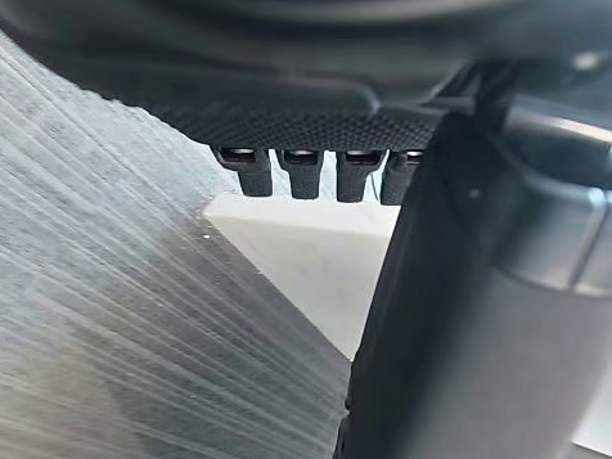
Comparing the spot at pixel (x=602, y=273) with the spot at pixel (x=14, y=143), the object at greater depth is the spot at pixel (x=14, y=143).
As far as I can tell, the spot at pixel (x=125, y=88) is 6 cm from the camera.
The camera sees the spot at pixel (x=197, y=275) at a depth of 71 cm.
